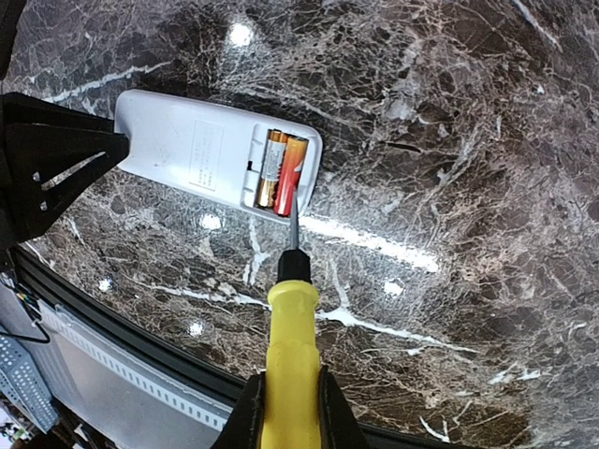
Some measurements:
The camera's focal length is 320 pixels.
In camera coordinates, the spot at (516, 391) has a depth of 188 millimeters.
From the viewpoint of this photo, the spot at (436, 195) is 157 millimeters away.
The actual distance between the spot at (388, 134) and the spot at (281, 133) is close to 54 millimeters.
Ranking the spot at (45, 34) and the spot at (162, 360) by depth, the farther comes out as the spot at (162, 360).
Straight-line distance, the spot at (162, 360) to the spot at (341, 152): 273 millimeters.
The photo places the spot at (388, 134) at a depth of 153 millimeters.
